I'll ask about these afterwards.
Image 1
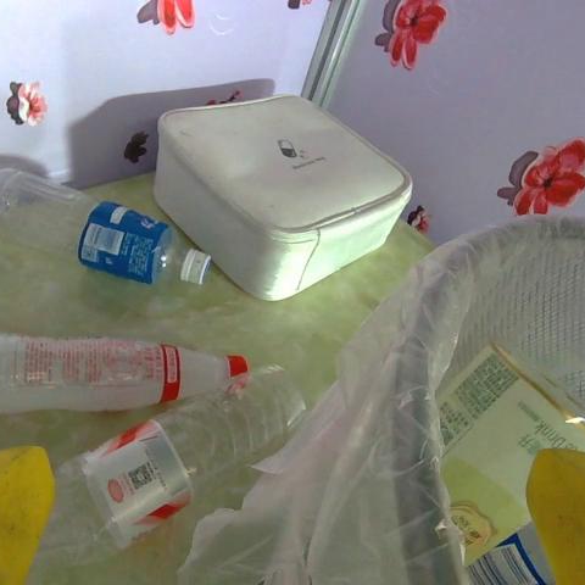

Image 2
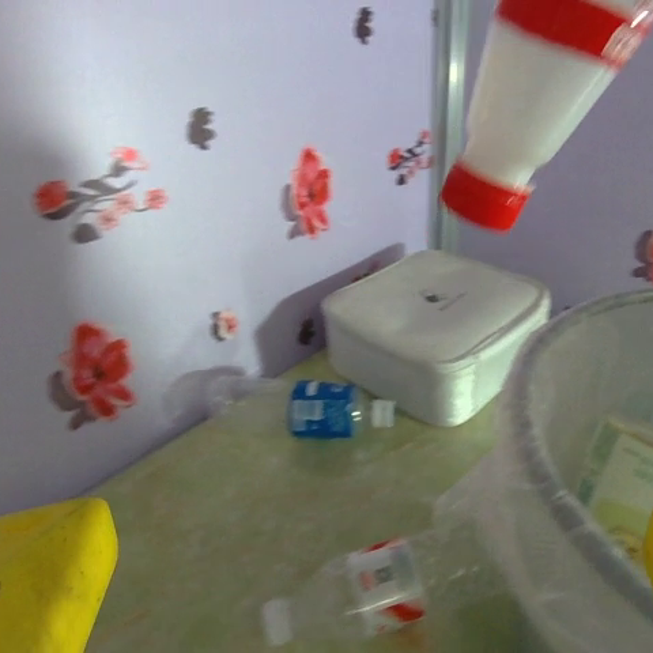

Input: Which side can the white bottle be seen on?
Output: Right.
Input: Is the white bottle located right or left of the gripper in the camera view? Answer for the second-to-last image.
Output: Left.
